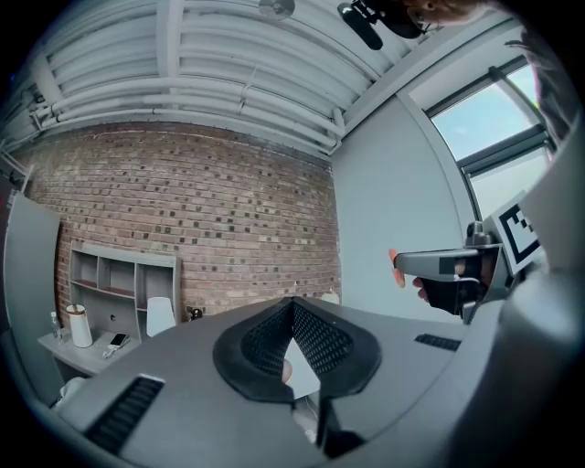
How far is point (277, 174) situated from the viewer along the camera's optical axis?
1.22 meters

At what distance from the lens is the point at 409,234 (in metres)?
0.85

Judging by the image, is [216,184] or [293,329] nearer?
[293,329]

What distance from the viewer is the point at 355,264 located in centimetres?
123.3

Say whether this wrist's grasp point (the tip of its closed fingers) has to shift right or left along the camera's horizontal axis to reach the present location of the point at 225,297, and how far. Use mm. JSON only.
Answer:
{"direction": "left", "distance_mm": 454}

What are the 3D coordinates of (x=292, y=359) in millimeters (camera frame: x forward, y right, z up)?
(659, 12, -776)

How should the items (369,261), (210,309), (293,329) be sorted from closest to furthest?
(293,329) < (210,309) < (369,261)

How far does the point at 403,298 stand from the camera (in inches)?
31.81

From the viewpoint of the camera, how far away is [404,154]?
87.4cm

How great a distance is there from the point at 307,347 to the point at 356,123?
1.82m

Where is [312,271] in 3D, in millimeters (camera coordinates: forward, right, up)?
(1192, 188, -349)

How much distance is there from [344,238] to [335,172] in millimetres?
804

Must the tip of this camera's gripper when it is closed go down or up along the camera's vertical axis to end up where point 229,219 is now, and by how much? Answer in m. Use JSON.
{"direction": "up", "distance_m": 0.141}

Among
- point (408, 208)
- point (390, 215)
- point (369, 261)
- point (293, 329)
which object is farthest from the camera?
point (369, 261)

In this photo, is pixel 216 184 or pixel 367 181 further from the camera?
pixel 367 181

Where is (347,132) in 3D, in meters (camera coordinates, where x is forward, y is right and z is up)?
(1.309, 0.648, 1.139)

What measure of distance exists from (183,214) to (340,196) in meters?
1.48

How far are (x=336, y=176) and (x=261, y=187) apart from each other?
0.93m

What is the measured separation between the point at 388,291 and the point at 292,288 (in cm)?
78.3

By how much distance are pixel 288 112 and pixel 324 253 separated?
1365mm

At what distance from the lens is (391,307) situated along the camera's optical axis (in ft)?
2.85

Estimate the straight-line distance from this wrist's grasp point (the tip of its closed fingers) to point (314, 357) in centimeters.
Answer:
4.9

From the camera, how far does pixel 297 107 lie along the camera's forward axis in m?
0.90

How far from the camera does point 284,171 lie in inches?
49.88

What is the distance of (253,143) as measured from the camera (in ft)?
3.85

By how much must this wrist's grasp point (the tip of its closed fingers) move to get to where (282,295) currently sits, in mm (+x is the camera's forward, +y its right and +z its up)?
(915, -71, -449)
